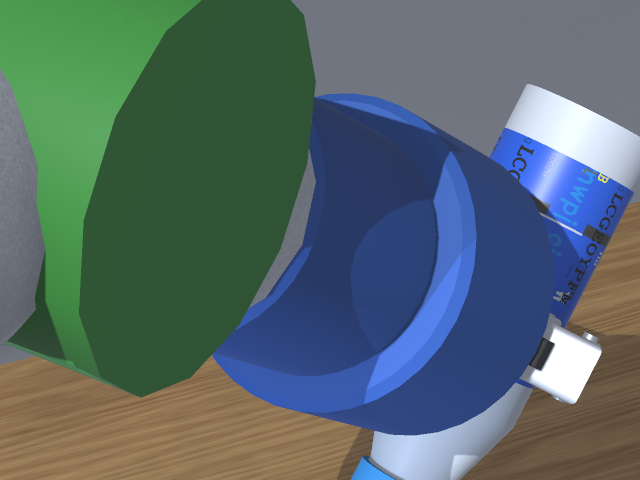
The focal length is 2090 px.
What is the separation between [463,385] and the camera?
55.1cm

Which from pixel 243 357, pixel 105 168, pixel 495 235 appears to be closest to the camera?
pixel 105 168

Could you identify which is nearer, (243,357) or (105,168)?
(105,168)

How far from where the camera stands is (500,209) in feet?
1.794

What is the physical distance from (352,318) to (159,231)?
0.385 feet

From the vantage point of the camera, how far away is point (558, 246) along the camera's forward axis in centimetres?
61.9

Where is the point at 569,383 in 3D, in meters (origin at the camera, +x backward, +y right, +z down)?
(-0.581, 0.069, 0.040)

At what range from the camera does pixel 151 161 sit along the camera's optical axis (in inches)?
15.05

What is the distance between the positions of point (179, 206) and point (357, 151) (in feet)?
0.342

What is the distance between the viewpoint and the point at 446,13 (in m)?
3.081

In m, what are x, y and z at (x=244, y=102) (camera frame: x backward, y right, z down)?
(-0.408, -0.015, -0.027)

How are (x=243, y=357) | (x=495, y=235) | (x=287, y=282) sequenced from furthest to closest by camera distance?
1. (x=495, y=235)
2. (x=243, y=357)
3. (x=287, y=282)

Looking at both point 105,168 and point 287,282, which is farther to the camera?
point 287,282

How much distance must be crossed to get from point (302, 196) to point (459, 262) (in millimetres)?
72

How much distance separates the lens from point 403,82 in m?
2.936

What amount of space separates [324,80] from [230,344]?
97.19 inches

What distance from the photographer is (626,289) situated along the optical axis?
3.553 feet

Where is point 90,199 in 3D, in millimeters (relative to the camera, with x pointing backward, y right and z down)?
(-367, -40, -7)

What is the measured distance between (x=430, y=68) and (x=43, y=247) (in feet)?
8.563

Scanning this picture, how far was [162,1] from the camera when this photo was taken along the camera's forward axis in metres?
0.380

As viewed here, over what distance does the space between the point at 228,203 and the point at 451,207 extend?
0.124 m

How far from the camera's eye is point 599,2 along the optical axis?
310.1 cm
